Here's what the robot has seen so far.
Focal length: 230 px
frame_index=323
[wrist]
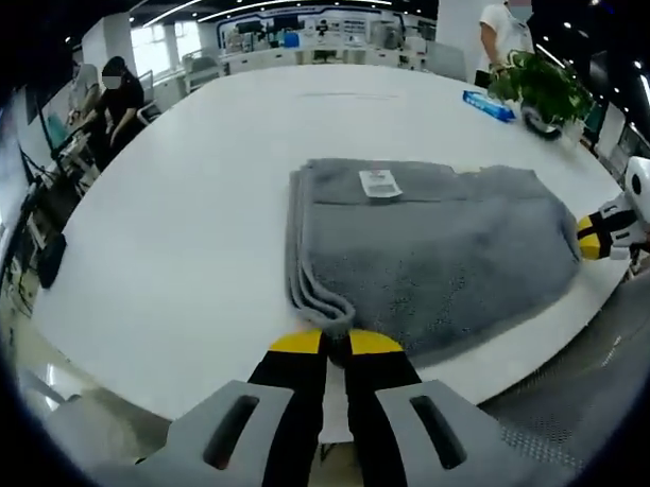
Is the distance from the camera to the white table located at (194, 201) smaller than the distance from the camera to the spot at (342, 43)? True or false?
True
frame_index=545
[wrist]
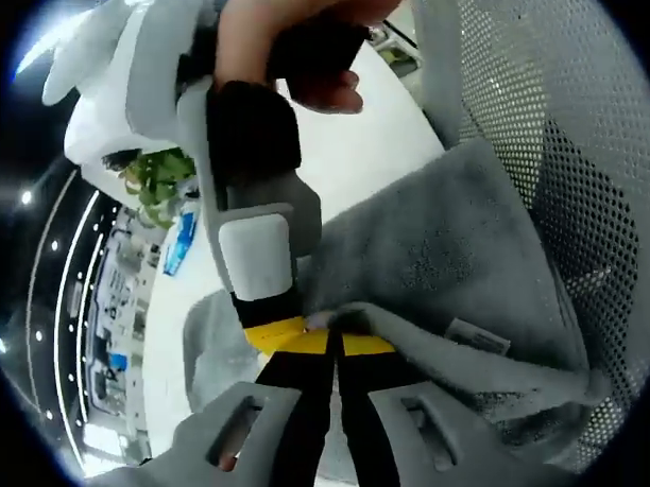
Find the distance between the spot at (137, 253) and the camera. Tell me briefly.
Depth: 2489 mm.
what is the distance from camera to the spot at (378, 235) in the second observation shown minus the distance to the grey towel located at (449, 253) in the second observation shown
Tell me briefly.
By about 27 mm.
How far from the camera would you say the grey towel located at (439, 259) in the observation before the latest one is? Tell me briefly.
Around 142 mm.
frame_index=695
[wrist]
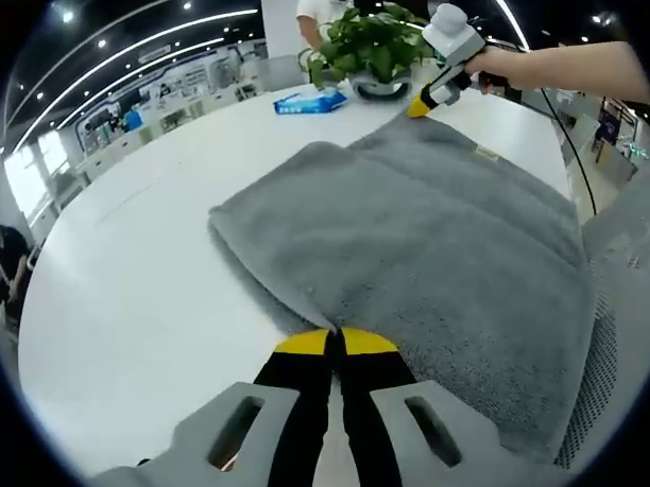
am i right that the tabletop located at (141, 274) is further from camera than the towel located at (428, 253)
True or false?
True
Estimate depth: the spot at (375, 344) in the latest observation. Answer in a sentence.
It's roughly 92 mm from the lens.
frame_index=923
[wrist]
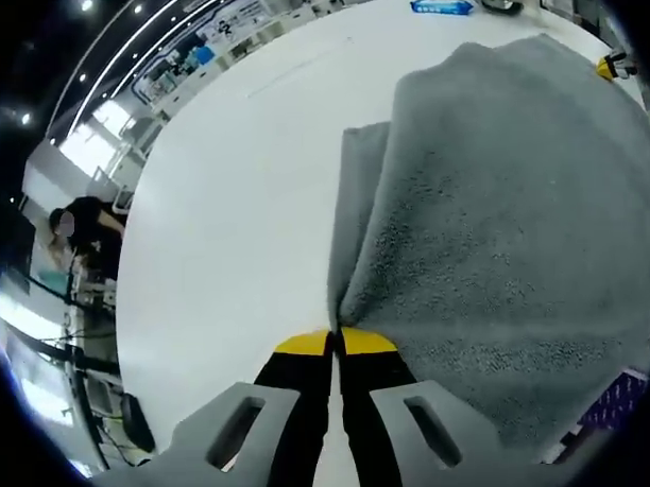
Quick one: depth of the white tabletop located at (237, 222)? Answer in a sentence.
The white tabletop located at (237, 222) sits about 209 mm away.
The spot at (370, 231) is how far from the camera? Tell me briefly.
136 mm.
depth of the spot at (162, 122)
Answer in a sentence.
The camera is 1712 mm from the spot at (162, 122).
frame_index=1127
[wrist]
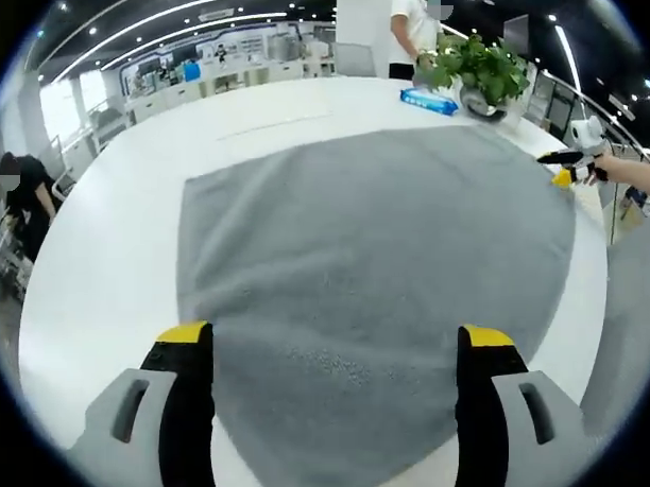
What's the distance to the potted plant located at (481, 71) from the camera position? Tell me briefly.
Roughly 388 mm from the viewpoint.
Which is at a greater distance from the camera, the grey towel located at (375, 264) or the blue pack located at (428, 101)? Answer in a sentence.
The farther one is the blue pack.
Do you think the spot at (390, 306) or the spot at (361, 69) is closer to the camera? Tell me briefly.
Looks like the spot at (390, 306).
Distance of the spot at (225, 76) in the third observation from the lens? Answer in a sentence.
It's roughly 2377 mm from the lens.
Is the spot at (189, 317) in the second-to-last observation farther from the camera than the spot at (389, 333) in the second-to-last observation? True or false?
True
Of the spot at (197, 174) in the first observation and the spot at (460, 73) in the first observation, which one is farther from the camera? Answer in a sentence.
The spot at (460, 73) in the first observation is more distant.
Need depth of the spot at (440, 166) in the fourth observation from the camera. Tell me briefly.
Somewhere near 134 mm.
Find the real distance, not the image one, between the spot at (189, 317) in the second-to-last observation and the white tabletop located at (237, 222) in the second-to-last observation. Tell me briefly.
Close to 112 mm.
